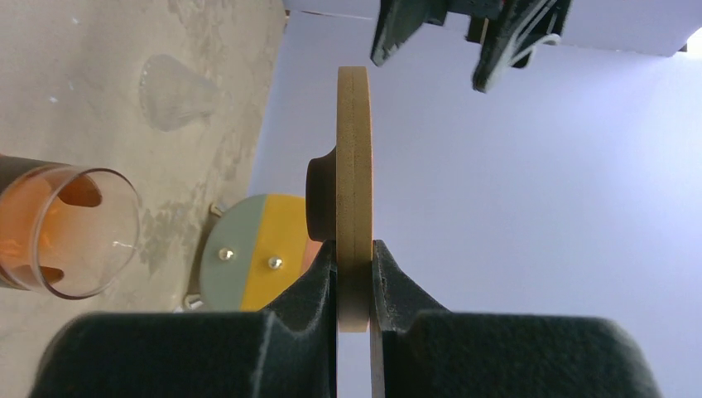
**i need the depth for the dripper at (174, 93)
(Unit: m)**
0.458 metres.

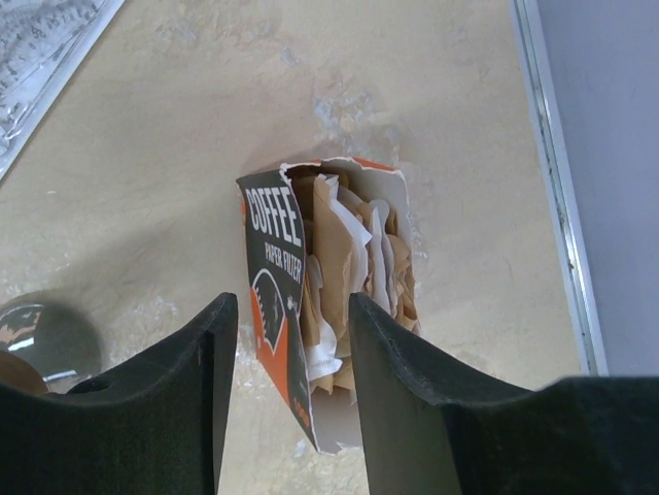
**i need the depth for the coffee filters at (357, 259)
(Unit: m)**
0.179 metres.

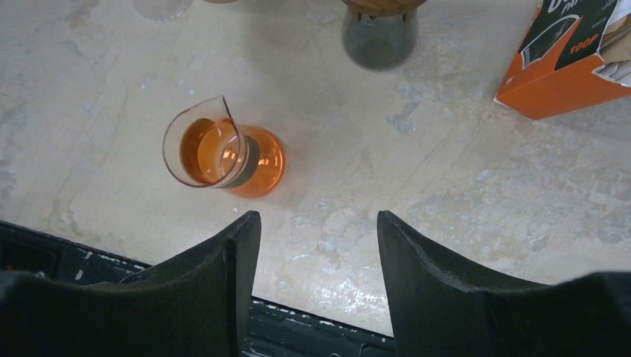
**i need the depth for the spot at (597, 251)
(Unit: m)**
0.348 metres.

